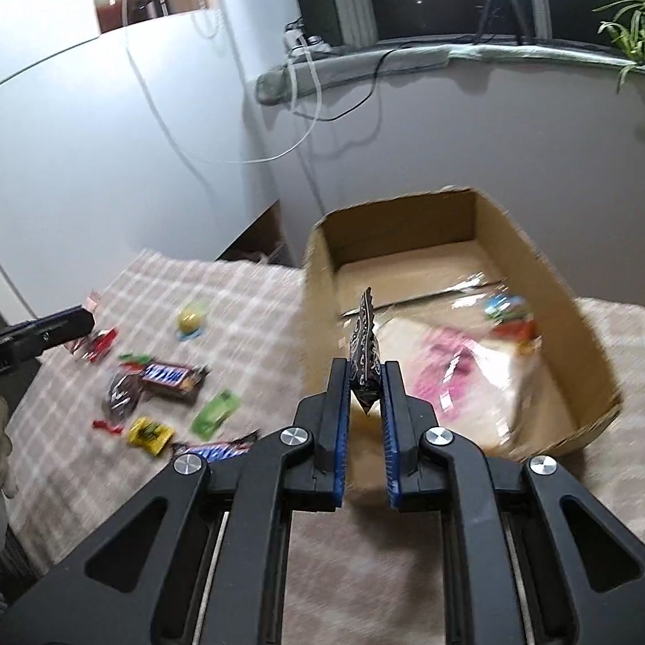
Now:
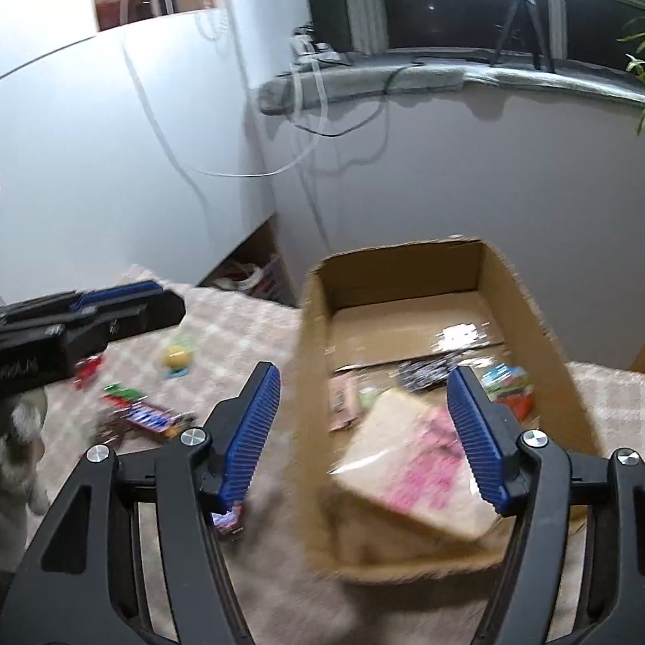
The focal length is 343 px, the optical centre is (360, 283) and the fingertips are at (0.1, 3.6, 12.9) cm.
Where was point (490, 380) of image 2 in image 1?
[491, 309]
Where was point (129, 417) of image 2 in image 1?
[143, 377]
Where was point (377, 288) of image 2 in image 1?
[378, 241]
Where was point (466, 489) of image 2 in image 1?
[478, 400]
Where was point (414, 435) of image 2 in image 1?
[418, 353]
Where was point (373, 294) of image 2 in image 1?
[375, 248]
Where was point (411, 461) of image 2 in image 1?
[417, 377]
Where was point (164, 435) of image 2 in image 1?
[178, 388]
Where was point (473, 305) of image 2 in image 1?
[471, 251]
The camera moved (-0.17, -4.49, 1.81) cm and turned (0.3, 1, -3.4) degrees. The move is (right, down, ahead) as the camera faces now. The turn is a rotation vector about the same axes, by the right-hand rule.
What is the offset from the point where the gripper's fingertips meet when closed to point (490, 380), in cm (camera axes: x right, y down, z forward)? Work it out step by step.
Match in image 1: (491, 309)
Lens distortion: too large to triangulate
Estimated depth ≈ 23.1 cm
Right of the camera ≈ 9.5 cm
Down from the camera ≈ 7.1 cm
Offset = (right, down, depth) − fingertips = (9.5, 7.1, 23.1) − (0.1, 3.6, 12.9) = (9.4, 3.5, 10.2) cm
If I closed now, would that point be between the fingertips? no
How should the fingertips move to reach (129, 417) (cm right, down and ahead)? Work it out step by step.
Match in image 1: (143, 377)
Lens distortion: too large to triangulate
Estimated depth ≈ 23.7 cm
Right of the camera ≈ -20.7 cm
Down from the camera ≈ 12.0 cm
Offset = (right, down, depth) − fingertips = (-20.7, 12.0, 23.7) − (0.1, 3.6, 12.9) = (-20.8, 8.4, 10.8) cm
If I closed now, would that point be between the fingertips? no
